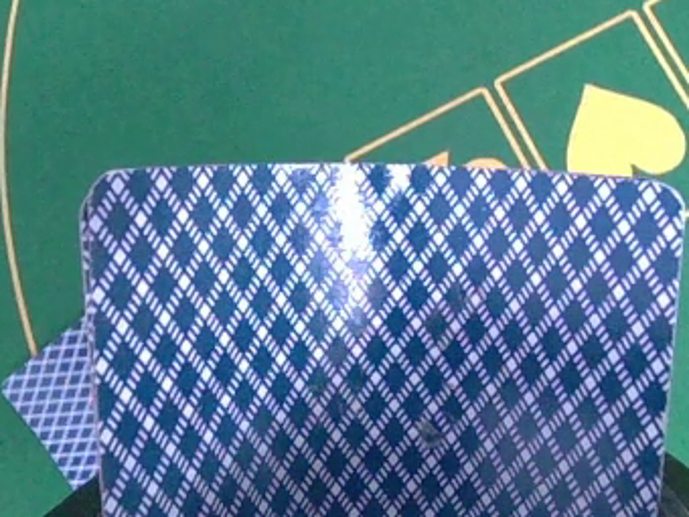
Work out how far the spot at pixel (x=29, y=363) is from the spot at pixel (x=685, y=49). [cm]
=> 19.3 cm
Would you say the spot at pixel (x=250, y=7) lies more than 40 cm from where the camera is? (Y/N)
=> N
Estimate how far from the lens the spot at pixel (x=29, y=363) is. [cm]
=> 21.7 cm
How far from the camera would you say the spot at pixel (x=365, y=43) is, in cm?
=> 21.5 cm
